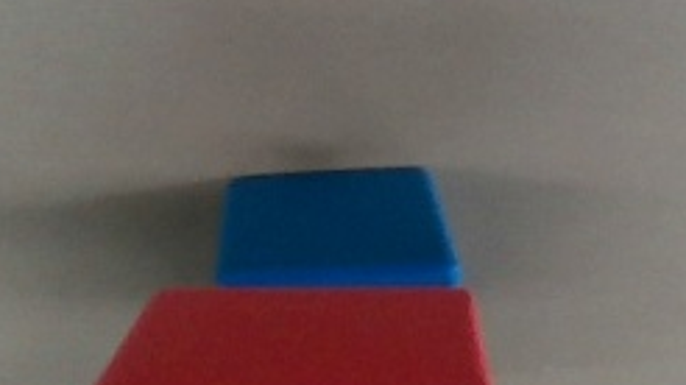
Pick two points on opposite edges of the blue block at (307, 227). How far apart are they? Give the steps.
Real span ≈ 4.8 cm
Edges: (224, 227), (447, 227)
Span in pixels = 447 - 224 = 223 px
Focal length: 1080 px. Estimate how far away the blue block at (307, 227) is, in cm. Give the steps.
Depth = focal length × real span / span in pixels = 1080 × 4.8 / 223 = 23.2 cm
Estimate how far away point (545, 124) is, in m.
0.258
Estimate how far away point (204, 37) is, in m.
0.243
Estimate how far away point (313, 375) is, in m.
0.140
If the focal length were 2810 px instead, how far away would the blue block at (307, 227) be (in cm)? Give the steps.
Depth = focal length × real span / span in pixels = 2810 × 4.8 / 223 = 60.5 cm
